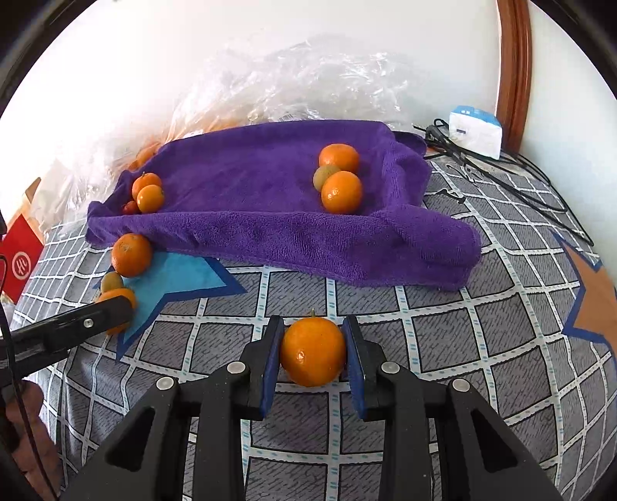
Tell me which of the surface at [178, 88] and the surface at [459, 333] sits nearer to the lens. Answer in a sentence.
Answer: Of the surface at [178, 88] and the surface at [459, 333], the camera is closer to the surface at [459, 333].
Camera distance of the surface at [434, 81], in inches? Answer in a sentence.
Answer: The surface at [434, 81] lies at roughly 12.5in from the camera.
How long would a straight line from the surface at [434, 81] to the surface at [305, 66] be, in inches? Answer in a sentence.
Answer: The distance separating the surface at [434, 81] and the surface at [305, 66] is roughly 10.0in.
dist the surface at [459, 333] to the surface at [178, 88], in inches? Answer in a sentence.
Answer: The straight-line distance between the surface at [459, 333] and the surface at [178, 88] is 22.9in.
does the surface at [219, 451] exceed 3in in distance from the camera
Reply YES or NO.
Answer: NO.
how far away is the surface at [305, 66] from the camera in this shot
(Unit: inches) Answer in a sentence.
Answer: Looking through the camera, the surface at [305, 66] is about 11.6in away.
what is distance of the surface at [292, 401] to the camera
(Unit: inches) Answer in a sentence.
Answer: The surface at [292, 401] appears at a camera distance of 4.0in.
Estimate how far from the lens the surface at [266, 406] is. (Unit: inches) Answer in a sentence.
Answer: The camera depth at the surface at [266, 406] is 2.6in.
